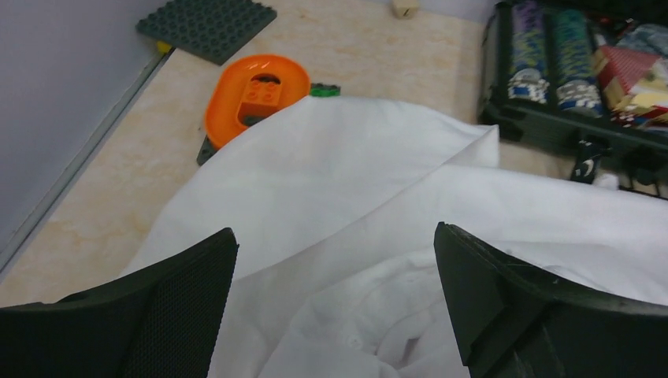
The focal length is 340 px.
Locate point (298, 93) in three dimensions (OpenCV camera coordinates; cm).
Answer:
(-4.2, -10.0, 35.6)

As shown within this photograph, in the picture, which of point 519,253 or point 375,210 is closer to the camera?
point 519,253

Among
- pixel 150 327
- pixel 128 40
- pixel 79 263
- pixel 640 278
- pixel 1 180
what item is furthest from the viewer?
pixel 128 40

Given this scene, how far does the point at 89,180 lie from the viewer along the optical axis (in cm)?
30.7

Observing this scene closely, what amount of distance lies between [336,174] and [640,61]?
35.0 centimetres

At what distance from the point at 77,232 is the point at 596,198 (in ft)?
1.447

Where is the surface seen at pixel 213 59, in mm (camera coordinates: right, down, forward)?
(-150, -154, 403)

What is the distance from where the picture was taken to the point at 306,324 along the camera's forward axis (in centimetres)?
23.2

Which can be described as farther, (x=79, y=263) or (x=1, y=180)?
(x=1, y=180)

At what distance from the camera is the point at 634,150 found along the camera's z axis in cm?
33.1

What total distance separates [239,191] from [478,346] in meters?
0.238

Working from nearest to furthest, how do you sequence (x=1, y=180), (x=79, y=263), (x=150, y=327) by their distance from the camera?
(x=150, y=327) < (x=79, y=263) < (x=1, y=180)

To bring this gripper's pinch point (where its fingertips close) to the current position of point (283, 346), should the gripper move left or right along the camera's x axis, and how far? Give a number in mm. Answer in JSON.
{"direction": "left", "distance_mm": 37}

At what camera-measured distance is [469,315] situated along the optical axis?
0.368 feet

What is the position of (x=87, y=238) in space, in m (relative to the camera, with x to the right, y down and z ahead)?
(-0.209, 0.041, 0.279)

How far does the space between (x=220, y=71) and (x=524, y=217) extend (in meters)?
0.360

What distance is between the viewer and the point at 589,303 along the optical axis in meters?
0.065

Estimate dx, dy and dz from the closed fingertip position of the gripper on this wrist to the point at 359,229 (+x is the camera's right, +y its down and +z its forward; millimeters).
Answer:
(18, 16, 150)

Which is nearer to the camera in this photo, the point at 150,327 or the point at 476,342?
the point at 150,327

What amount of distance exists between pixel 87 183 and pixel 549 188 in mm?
414

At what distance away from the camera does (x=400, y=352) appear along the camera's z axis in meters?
0.219

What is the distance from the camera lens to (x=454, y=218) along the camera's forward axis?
0.978ft

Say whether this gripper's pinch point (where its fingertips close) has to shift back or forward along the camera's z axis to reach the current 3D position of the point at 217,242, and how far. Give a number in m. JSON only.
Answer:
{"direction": "back", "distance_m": 0.025}

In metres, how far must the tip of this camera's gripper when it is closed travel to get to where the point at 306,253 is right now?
0.147

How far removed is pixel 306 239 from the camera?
29.3cm

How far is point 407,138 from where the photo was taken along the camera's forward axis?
13.28 inches

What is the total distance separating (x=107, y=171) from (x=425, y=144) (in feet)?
0.993
